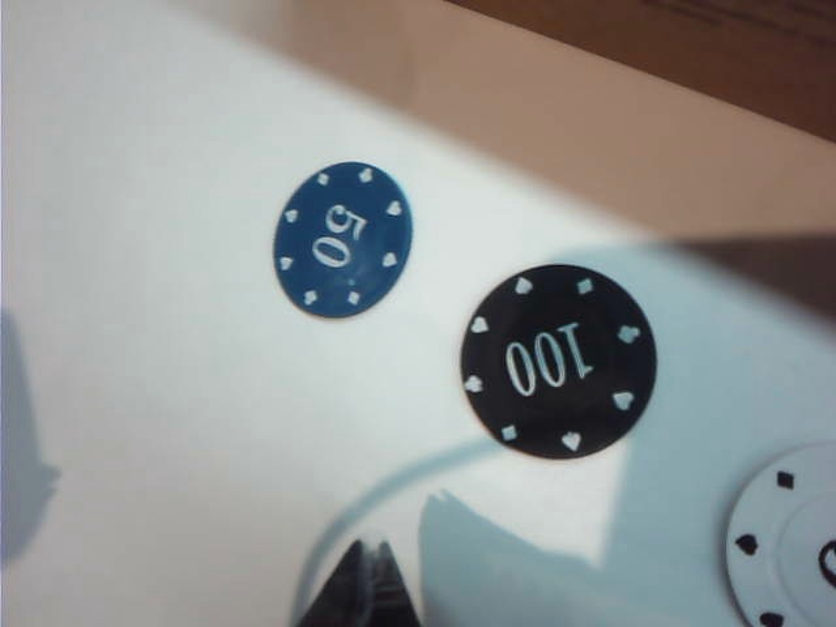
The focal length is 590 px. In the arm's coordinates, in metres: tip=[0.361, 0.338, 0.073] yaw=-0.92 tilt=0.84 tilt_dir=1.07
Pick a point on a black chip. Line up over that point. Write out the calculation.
Black chip: pixel (558, 352)
Spot straight below the gripper: (448, 518)
Error right in the picture: about 0.025 m
Error up in the picture: about 0.034 m
Picture right, in the arm's axes = (cos(yaw), sin(yaw)) = (cos(-0.92), sin(-0.92)) = (0.606, -0.796)
Picture up, in the arm's axes = (-sin(yaw), cos(yaw)) = (0.796, 0.606)
Move = error right * picture right + error up * picture up = 0.025 * (0.606, -0.796) + 0.034 * (0.796, 0.606) = (0.042, 0.001) m
Target = tip + move = (0.361, 0.338) + (0.042, 0.001) = (0.403, 0.339) m
Length of the move = sqrt(0.042^2 + 0.001^2) = 0.042 m
Lined up before moving (within 0.02 m)? 0.042 >= 0.02, so no
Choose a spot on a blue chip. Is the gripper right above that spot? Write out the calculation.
Blue chip: pixel (344, 234)
Spot straight below the gripper: (448, 518)
Error right in the picture: about -0.027 m
Error up in the picture: about 0.064 m
Picture right, in the arm's axes = (cos(yaw), sin(yaw)) = (cos(-0.92), sin(-0.92)) = (0.606, -0.796)
Picture up, in the arm's axes = (-sin(yaw), cos(yaw)) = (0.796, 0.606)
Move = error right * picture right + error up * picture up = -0.027 * (0.606, -0.796) + 0.064 * (0.796, 0.606) = (0.035, 0.060) m
Target = tip + move = (0.361, 0.338) + (0.035, 0.060) = (0.396, 0.398) m
Length of the move = sqrt(0.035^2 + 0.060^2) = 0.069 m
Lined up (within 0.02 m)? 0.069 >= 0.02, so no
